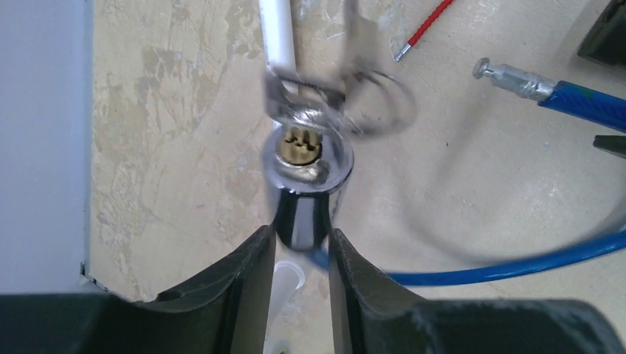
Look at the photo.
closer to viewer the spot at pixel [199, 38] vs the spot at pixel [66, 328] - the spot at pixel [66, 328]
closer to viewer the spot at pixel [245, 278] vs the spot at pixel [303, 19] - the spot at pixel [245, 278]
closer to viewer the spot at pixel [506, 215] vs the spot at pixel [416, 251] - the spot at pixel [506, 215]
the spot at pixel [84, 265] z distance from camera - 0.57 m
